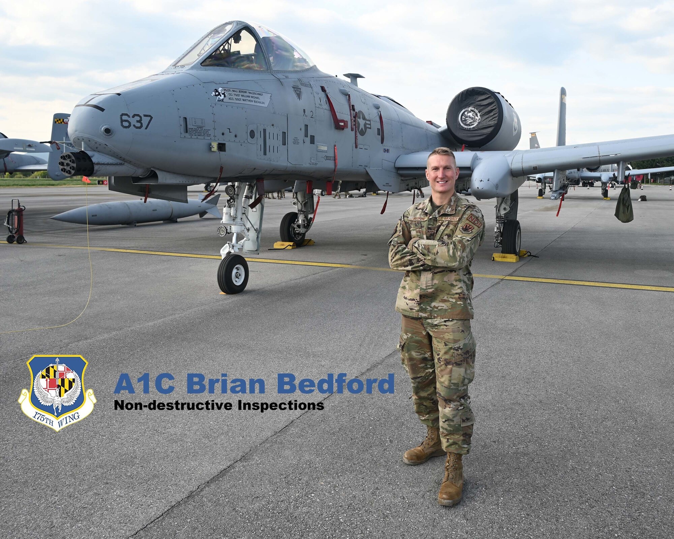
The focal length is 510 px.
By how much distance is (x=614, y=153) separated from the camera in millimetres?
9398

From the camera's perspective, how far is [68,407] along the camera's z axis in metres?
3.88

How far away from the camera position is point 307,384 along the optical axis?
14.1ft

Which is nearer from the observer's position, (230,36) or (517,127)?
(230,36)

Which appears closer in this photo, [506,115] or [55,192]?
[506,115]

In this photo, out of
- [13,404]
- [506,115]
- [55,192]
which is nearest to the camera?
[13,404]

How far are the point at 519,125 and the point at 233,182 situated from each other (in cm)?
849

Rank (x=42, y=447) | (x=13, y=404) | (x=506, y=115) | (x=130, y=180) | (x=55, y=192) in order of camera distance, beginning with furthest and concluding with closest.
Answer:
(x=55, y=192) → (x=506, y=115) → (x=130, y=180) → (x=13, y=404) → (x=42, y=447)

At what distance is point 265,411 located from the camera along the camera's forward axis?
388 cm

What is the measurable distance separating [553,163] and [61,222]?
17280 mm

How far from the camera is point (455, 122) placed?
499 inches

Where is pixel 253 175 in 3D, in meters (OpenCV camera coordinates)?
(-1.32, -1.50, 8.05)

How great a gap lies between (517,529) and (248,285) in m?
6.42

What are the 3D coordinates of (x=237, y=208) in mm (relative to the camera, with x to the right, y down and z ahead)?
(-1598, -985, 8180)

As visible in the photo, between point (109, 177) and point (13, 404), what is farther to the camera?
point (109, 177)

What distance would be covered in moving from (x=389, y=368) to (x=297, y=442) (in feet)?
4.93

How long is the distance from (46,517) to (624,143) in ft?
34.3

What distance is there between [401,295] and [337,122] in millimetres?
6745

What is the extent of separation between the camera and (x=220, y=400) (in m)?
4.05

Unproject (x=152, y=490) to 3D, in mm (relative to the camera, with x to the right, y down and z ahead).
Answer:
(-1030, 1239, 2842)

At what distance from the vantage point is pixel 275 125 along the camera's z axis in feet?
26.0

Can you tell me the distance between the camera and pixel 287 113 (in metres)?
8.12

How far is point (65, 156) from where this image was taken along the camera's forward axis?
250 inches
